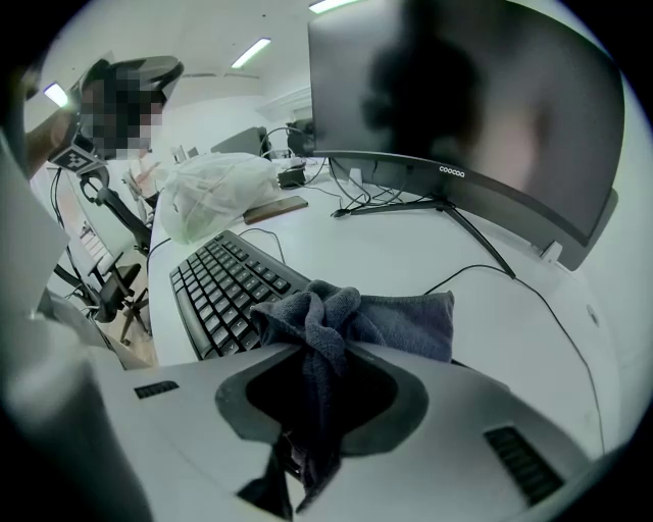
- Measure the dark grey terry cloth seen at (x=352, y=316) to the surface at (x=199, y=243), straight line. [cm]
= 35.2
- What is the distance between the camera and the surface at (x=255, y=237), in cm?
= 27.7
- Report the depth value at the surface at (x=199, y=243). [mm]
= 281
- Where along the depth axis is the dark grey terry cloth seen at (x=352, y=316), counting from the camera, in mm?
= 108
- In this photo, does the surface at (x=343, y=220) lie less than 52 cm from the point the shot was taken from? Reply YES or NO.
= YES.
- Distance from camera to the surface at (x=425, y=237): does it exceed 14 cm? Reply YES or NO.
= YES.
